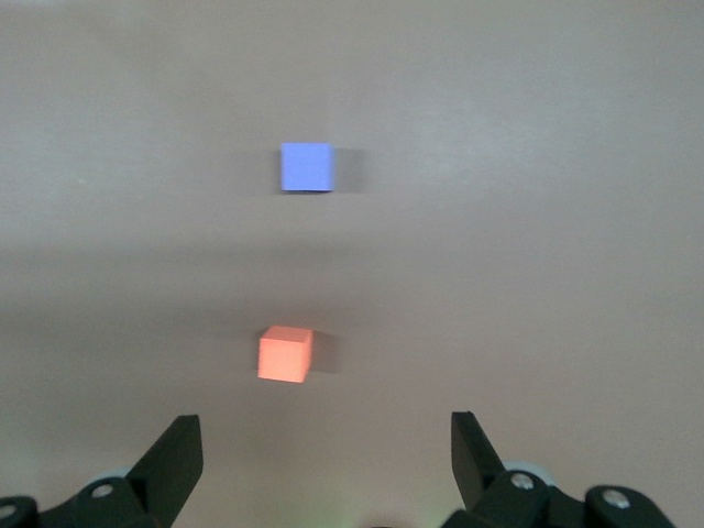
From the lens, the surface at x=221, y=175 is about 62.0 cm away.
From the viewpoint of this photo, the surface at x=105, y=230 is 65.1 cm away.
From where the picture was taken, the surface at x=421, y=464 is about 68.0 cm away.
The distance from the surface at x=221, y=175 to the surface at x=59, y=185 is 25.7 cm.
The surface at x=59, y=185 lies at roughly 64.3 cm from the camera.
